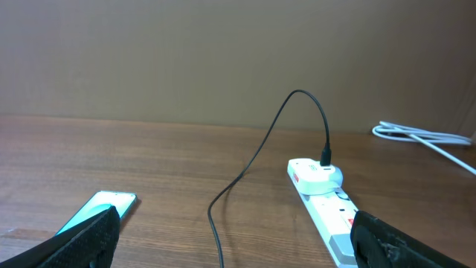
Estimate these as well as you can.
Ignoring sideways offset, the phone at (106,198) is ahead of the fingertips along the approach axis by 218 millimeters.
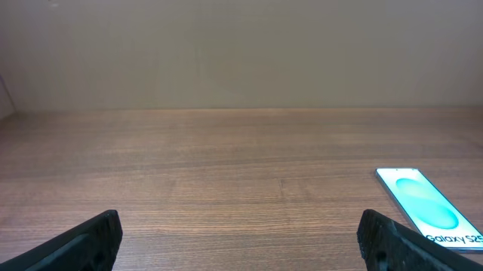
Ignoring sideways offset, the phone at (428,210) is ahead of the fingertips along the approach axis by 173 millimeters.
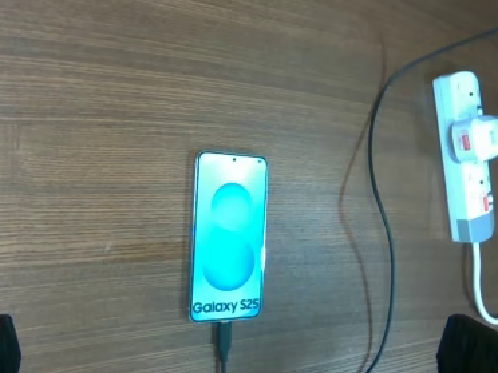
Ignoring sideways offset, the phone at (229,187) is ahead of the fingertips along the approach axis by 271 millimeters.
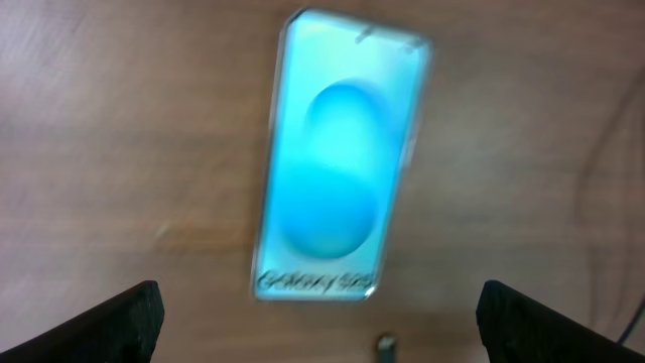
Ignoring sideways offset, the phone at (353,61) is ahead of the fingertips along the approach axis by 92 millimeters.
